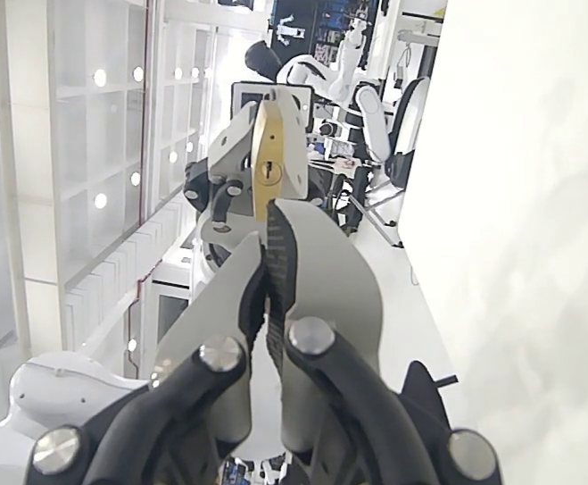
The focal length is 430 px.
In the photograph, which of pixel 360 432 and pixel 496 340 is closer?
pixel 360 432

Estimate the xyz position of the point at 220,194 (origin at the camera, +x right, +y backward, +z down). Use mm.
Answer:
(-41, -244, -27)

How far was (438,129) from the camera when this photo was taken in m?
0.748

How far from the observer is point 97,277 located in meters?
4.961

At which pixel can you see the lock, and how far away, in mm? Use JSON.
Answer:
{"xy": [269, 153], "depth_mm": 186}

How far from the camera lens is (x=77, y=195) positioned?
4552 millimetres

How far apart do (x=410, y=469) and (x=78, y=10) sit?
5.098 meters

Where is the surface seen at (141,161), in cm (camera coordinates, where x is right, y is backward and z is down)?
(-208.4, -576.4, -111.6)

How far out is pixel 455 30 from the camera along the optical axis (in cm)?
71.9

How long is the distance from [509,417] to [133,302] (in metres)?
5.665

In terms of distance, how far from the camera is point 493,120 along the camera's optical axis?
0.527 meters

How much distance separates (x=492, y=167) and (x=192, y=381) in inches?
20.34

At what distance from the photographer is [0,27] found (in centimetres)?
321.5

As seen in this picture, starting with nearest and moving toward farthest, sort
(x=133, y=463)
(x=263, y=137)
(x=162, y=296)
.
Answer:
(x=133, y=463), (x=263, y=137), (x=162, y=296)

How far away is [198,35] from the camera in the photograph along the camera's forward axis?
6071 millimetres

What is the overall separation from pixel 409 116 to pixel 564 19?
2.386 meters

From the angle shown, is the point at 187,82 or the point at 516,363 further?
the point at 187,82

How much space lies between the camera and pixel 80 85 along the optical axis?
4.303m
